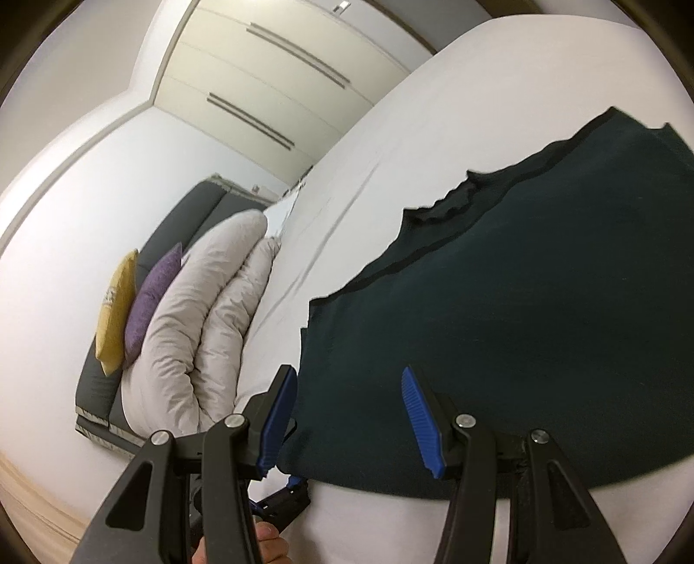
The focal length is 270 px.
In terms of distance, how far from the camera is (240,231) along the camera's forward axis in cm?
90.6

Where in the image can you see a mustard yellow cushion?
(115, 312)

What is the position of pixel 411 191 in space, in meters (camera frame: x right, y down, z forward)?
(0.095, -0.163, 0.371)

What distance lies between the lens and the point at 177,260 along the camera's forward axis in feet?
2.631

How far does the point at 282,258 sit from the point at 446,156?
650 mm

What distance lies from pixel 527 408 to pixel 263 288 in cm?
86.2

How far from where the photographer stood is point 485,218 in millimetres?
208

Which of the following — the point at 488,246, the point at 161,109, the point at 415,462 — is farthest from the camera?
the point at 161,109

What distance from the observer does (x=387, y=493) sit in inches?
6.47

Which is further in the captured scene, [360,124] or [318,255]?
[360,124]

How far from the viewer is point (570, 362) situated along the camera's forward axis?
10.8 centimetres

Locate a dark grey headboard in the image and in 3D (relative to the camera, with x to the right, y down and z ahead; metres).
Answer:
[186,217], at (-1.105, -0.566, 1.515)

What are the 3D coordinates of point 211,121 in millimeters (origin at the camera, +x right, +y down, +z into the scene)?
(-1355, -1767, 1926)

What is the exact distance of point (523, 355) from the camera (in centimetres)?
13.3

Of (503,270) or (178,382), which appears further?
(178,382)

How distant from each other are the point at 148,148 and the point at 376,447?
270.4 cm

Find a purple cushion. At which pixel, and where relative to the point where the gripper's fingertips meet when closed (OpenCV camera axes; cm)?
(151, 300), offset (-63.7, -3.8, 56.0)

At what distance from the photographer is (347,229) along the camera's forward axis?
517 mm

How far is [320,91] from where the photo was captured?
1732 mm

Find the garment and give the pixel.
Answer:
(498,338)

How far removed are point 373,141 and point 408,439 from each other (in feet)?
2.654
